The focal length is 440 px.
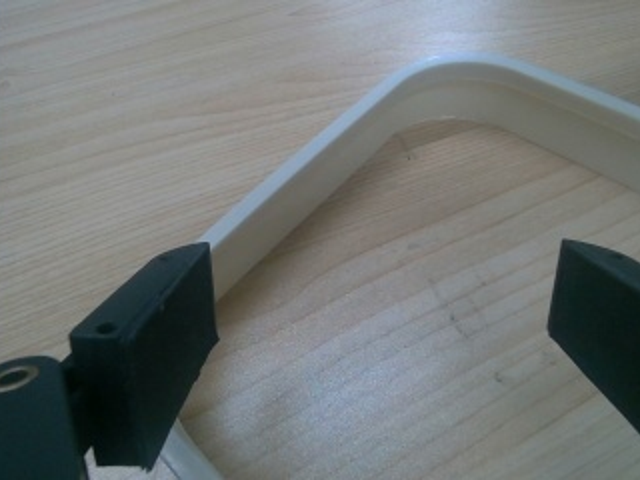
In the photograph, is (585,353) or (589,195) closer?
(585,353)

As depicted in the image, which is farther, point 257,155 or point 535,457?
point 257,155

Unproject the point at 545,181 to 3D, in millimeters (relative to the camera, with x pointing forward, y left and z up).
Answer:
(171, -91, 24)

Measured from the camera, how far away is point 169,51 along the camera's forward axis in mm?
236

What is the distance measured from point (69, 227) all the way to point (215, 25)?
0.141 meters

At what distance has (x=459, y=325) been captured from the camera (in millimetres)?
142

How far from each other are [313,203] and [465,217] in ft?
0.192

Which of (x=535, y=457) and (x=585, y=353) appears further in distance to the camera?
(x=535, y=457)

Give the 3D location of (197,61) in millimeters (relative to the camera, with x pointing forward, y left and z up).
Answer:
(230, 64, 94)

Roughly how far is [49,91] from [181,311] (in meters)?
0.202

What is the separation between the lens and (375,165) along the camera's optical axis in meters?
0.182

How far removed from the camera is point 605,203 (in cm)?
16.3

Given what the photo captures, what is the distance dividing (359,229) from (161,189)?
8.5 centimetres

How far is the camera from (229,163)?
0.621ft

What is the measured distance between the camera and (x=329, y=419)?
130 millimetres

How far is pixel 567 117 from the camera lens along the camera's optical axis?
16.3 cm

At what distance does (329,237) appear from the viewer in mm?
164
